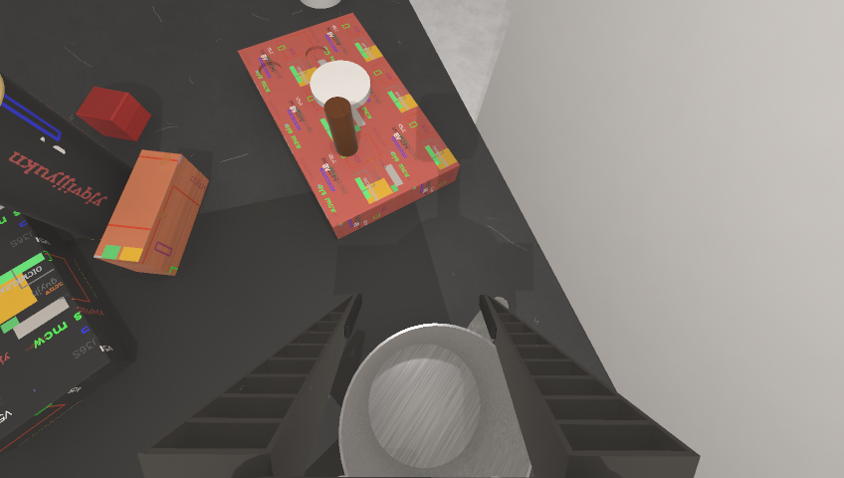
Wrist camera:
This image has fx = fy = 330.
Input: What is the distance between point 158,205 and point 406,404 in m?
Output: ~0.229 m.
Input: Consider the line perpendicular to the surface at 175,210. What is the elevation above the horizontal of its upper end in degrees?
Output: ~0°.
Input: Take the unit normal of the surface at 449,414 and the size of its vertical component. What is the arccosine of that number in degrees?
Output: ~0°.
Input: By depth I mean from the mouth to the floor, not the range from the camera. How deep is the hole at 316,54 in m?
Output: ~0.003 m.
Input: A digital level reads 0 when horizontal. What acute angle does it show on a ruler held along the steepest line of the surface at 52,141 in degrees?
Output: ~90°.
